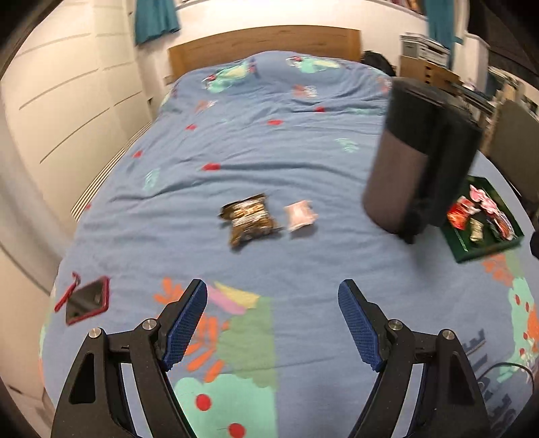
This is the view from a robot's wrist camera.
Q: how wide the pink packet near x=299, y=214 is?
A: 4.2 cm
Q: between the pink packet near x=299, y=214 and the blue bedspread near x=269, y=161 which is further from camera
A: the blue bedspread
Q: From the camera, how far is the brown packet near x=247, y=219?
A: 30.8 cm
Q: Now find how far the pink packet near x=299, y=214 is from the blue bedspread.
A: 18.6 cm
